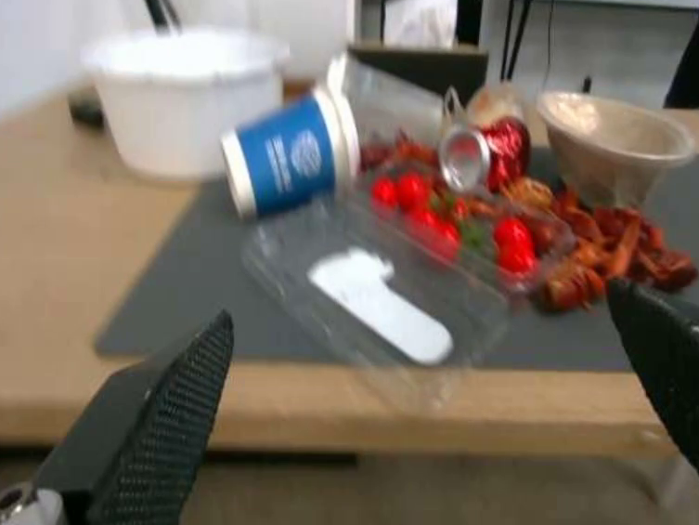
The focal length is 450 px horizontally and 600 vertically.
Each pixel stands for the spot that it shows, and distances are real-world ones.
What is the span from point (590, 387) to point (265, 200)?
29.3 cm

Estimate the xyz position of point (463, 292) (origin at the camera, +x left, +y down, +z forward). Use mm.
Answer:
(-87, 17, 332)

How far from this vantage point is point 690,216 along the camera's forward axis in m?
0.43

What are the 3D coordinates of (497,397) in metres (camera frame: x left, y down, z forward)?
(-0.090, 0.061, 0.263)

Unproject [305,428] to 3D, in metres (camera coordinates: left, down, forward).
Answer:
(0.024, 0.072, 0.261)

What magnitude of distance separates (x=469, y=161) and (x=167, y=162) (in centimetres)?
32.2

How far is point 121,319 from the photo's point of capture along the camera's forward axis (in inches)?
13.51

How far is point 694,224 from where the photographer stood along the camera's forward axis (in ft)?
1.37

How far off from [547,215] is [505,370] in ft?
0.51

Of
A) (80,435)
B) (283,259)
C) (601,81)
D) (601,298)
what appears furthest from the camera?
(601,81)

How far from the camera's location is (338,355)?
29.6 cm

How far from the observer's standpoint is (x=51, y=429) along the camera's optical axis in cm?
28.0

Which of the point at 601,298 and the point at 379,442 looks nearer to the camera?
the point at 379,442

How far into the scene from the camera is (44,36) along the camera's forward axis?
800 millimetres

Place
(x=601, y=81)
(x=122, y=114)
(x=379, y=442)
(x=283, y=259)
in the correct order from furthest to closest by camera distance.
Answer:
(x=601, y=81)
(x=122, y=114)
(x=283, y=259)
(x=379, y=442)

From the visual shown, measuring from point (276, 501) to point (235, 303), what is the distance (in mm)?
925

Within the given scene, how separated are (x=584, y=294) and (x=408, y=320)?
12.8 cm

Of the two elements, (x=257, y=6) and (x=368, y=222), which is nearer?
(x=368, y=222)

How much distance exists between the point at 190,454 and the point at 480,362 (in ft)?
0.74

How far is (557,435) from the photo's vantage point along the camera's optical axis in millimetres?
243

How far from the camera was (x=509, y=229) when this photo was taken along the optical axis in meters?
0.36

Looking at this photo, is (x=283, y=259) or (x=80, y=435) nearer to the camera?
(x=80, y=435)

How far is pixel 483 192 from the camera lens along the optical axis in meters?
0.42
